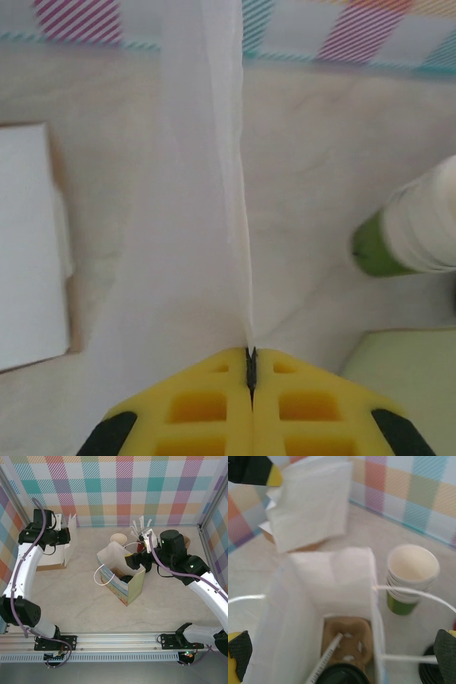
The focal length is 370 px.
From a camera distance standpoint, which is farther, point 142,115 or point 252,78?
point 252,78

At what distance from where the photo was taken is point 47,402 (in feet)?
1.09

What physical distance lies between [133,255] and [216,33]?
0.885 ft

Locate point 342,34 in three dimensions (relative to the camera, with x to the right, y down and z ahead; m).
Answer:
(0.152, -0.257, 0.485)

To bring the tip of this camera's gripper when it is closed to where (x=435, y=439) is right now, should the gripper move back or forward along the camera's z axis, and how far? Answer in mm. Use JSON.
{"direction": "forward", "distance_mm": 123}

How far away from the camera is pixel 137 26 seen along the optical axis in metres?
0.44

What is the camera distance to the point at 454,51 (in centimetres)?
53.6

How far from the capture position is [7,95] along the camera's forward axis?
1.333ft

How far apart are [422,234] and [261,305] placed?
17.6cm

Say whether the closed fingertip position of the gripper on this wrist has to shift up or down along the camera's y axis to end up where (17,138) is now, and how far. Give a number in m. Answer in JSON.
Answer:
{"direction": "up", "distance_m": 0.113}

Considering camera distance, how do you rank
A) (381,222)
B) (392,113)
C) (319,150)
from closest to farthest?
(381,222)
(319,150)
(392,113)

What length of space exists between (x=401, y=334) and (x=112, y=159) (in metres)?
0.34

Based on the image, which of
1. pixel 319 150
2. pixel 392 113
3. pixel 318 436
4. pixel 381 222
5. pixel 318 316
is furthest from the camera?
pixel 392 113

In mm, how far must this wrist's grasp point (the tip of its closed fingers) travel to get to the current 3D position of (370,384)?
277

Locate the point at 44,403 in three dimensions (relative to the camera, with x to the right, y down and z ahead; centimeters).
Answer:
(-16.0, 15.3, 33.1)

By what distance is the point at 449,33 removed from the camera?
1.637 ft

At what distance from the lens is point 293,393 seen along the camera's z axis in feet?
0.22

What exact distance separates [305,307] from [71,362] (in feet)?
0.78

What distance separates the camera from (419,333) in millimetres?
319

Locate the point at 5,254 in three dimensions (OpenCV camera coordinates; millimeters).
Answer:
(-176, 21, 303)

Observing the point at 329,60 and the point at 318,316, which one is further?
the point at 329,60

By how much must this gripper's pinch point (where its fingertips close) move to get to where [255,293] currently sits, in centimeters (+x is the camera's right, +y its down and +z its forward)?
(2.3, 3.5, 30.3)

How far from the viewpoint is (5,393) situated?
0.33 meters

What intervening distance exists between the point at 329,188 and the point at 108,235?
26.0cm

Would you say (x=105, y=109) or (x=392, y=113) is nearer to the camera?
(x=105, y=109)

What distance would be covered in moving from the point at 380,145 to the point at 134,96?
0.32 meters

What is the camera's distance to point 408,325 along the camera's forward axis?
16.57 inches
